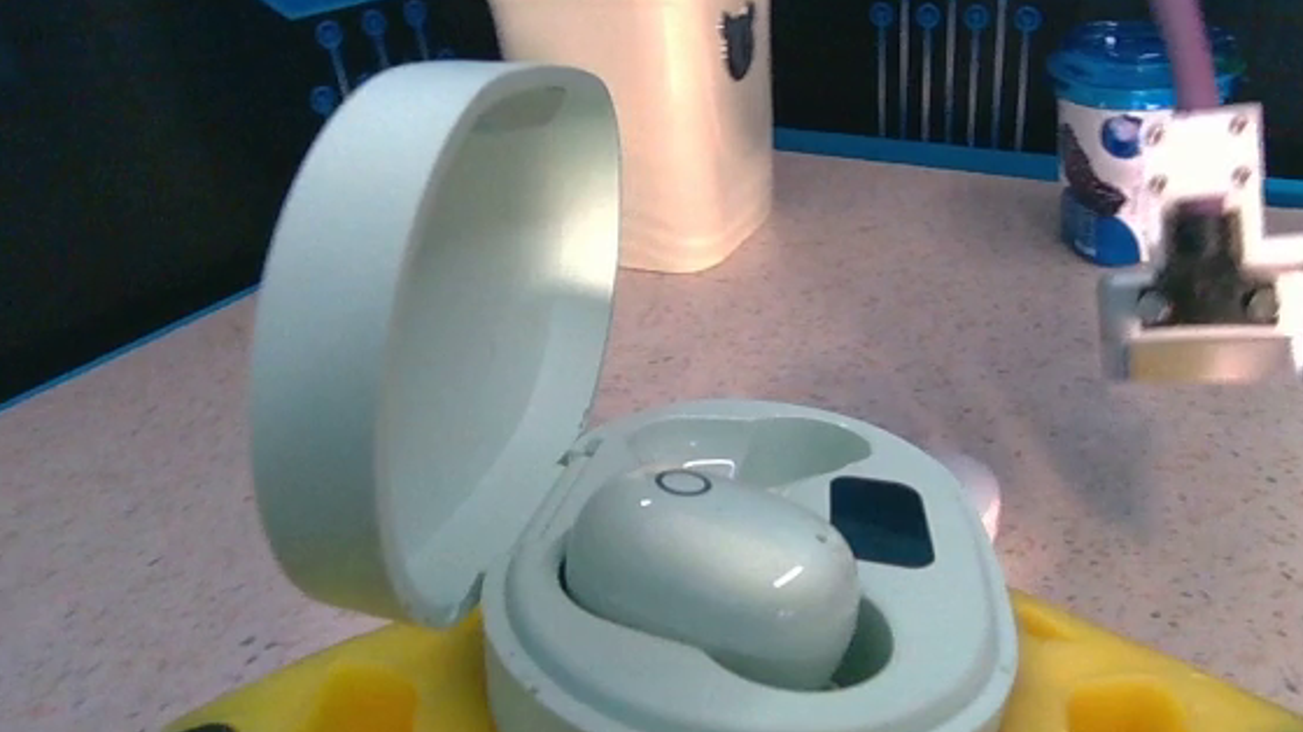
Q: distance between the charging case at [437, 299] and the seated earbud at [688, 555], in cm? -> 3.2 centimeters
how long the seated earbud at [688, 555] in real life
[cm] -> 2.1 centimeters
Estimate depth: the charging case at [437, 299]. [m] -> 0.076 meters
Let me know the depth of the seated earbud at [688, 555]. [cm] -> 6.0 centimeters
